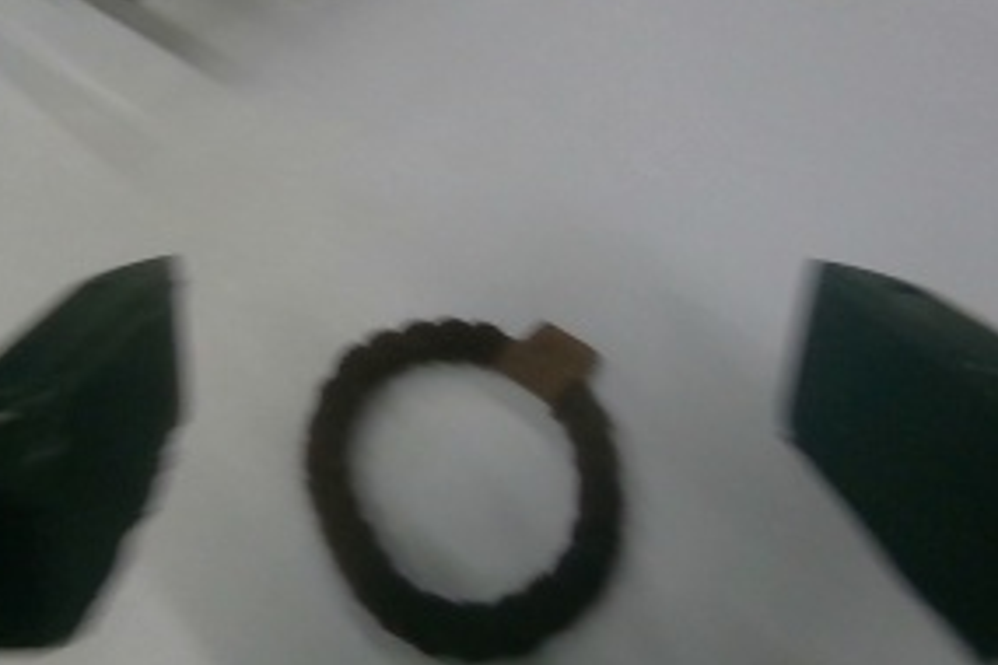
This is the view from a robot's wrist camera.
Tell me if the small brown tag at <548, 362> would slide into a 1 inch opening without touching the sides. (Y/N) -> Y
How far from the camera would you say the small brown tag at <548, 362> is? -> 0.150 metres or so.
